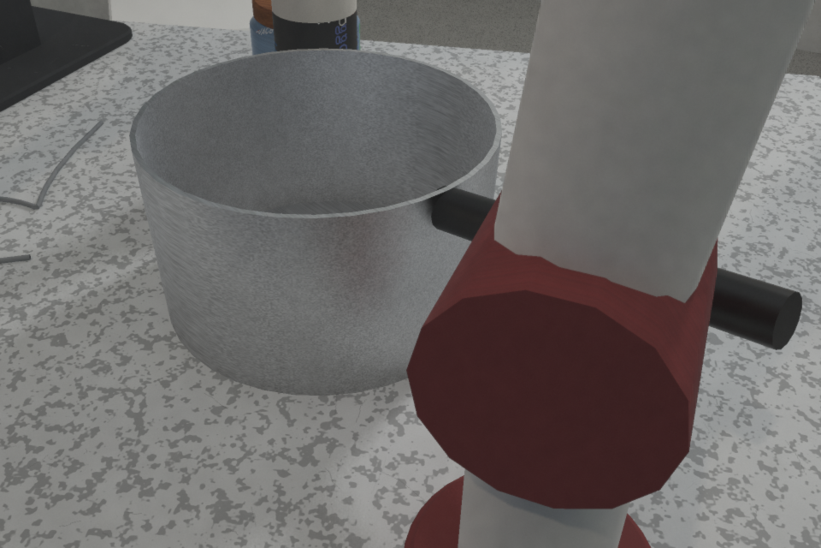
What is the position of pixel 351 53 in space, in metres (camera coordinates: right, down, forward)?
(-0.037, -0.141, 0.540)

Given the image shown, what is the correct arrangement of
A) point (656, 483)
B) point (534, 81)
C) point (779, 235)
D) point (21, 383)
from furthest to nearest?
point (779, 235)
point (21, 383)
point (656, 483)
point (534, 81)

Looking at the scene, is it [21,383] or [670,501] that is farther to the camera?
[21,383]

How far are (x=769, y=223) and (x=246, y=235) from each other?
0.390m

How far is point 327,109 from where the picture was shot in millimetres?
562

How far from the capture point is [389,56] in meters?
0.534

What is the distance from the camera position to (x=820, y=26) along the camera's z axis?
2935mm

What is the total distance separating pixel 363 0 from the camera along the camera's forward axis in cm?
332.5

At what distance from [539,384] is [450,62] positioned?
64.0 centimetres

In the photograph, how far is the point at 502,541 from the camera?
0.944 feet

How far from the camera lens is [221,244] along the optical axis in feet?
1.315

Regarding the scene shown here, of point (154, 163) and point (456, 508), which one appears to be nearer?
point (456, 508)

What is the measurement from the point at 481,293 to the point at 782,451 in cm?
28.6

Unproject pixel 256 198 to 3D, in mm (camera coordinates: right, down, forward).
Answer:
(-106, -52, 582)

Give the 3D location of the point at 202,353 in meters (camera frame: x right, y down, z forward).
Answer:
(-0.115, 0.044, 0.465)

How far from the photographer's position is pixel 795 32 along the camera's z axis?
7.09 inches

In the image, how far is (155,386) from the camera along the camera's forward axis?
0.456m

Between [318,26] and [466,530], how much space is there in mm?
387

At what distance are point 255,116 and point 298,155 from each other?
43 mm

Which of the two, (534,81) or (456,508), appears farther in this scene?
(456,508)

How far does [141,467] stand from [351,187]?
10.13 inches

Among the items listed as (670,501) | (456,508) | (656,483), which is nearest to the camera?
(656,483)

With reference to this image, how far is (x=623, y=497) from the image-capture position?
235 mm
